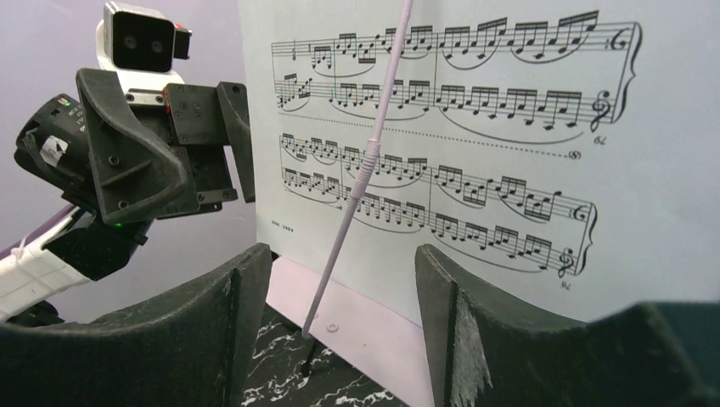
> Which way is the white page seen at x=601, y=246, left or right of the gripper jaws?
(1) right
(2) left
(1)
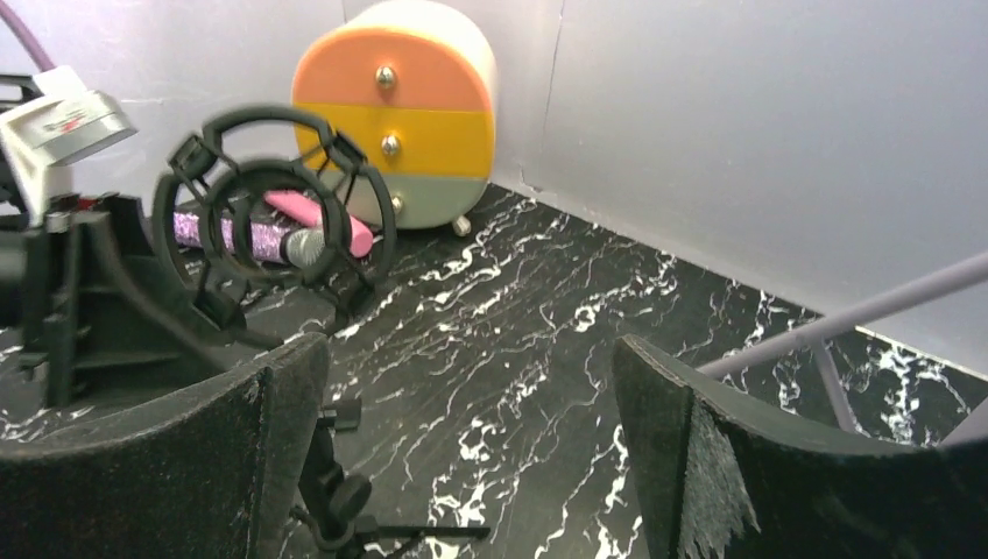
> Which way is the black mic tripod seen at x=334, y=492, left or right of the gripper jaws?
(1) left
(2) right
(1)
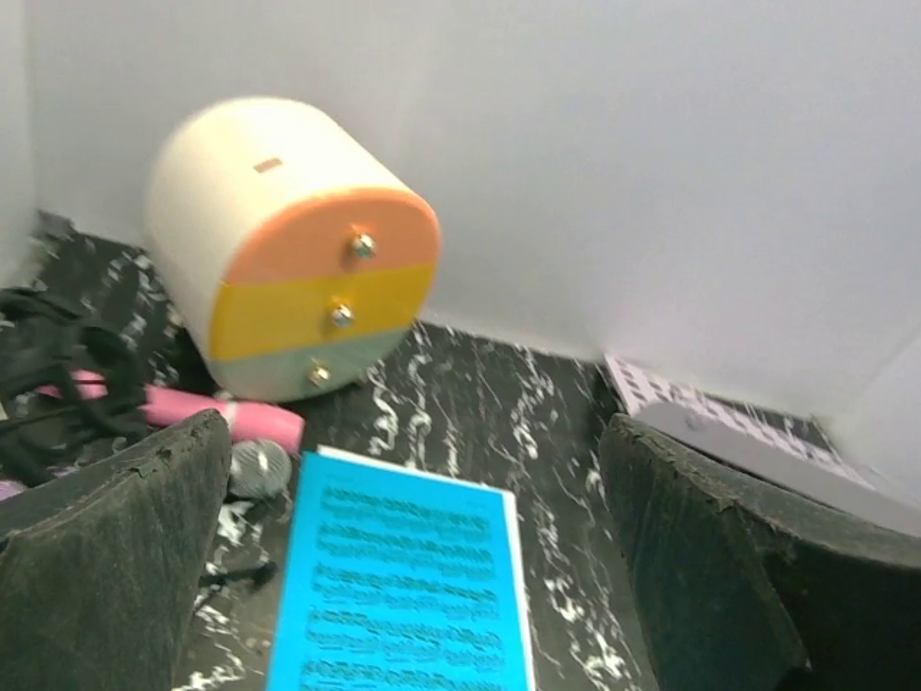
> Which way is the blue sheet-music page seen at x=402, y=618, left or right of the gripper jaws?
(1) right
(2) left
(2)
